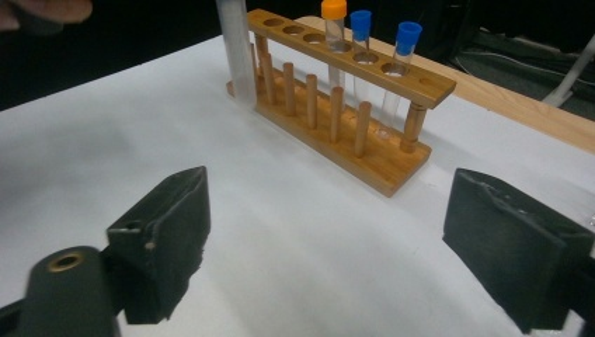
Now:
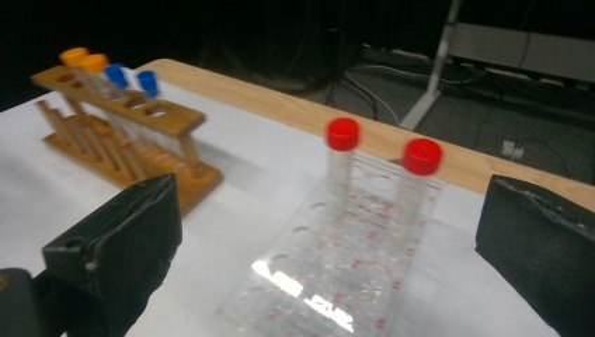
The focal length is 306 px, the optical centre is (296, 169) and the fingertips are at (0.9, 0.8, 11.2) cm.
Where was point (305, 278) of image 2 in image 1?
out of view
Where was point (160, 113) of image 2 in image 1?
[395, 74]
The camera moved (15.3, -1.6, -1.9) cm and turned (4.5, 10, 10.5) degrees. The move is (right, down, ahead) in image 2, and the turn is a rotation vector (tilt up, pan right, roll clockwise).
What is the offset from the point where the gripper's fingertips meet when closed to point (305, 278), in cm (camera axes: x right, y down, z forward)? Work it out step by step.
Same point in image 1: out of view, so can't triangulate
Depth by eye ≈ 17.4 cm
Right of the camera = (x − centre x) × depth / focal length = (305 − 296) × 17.4 / 306 = 0.5 cm
Down from the camera = (y − centre y) × depth / focal length = (278 − 169) × 17.4 / 306 = 6.2 cm
Offset = (right, down, depth) − fingertips = (0.5, 6.2, 17.4) − (0.9, 0.8, 11.2) = (-0.4, 5.4, 6.2) cm
Between the fingers? no
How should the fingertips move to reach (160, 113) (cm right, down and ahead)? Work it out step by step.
Same point in image 1: (395, 74)
Lens distortion: small
Without the rotation = (395, 74) rotated by (-4.5, -10, -10.5) degrees = (322, 92)
Parallax in x = 322 − 160 = 162 px
Pixels from centre = 322 − 296 = 26 px
Depth = (focal length × move right − pixels from centre × move ahead) / parallax = (306 × 15.3 − 26 × (-1.9)) / 162 = (4681.8 − (-49.4)) / 162 = 4731.2 / 162 = 29.2 cm
Right of the camera = (x − centre x) × depth / focal length = (160 − 296) × 29.2 / 306 = -13.0 cm
Down from the camera = (y − centre y) × depth / focal length = (113 − 169) × 29.2 / 306 = -5.3 cm
Offset = (right, down, depth) − fingertips = (-13.0, -5.3, 29.2) − (0.9, 0.8, 11.2) = (-13.9, -6.1, 18.0) cm
Between the fingers? no
